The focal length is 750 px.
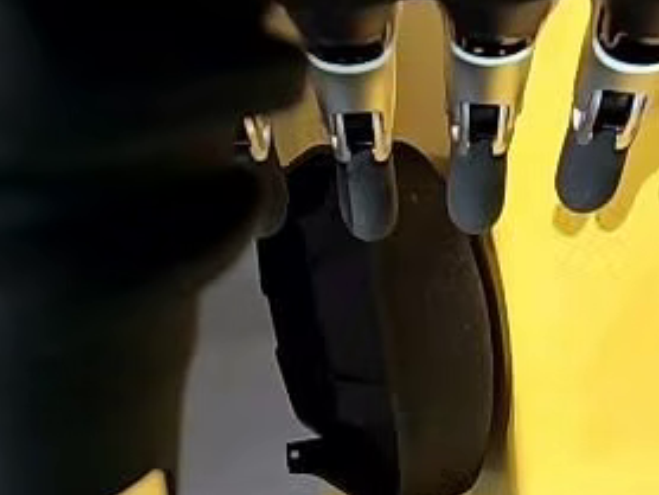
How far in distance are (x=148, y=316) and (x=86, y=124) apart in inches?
0.57

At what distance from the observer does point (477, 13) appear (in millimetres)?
120

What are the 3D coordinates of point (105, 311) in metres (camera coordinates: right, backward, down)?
(-0.016, -0.056, 0.005)

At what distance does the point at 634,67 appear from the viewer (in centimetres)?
11.1

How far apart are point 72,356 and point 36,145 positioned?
1.5 cm

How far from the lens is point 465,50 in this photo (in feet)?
0.442

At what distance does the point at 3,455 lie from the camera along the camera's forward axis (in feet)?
0.190

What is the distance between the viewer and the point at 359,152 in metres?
0.166

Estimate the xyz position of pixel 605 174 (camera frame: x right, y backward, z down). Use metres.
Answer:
(0.052, -0.138, -0.014)

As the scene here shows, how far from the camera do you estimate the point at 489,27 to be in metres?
0.123

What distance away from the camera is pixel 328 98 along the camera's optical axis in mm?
155

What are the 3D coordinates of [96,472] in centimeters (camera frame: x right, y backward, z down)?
(-1.8, -6.1, 1.8)

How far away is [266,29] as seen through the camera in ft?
0.193

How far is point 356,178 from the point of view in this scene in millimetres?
174
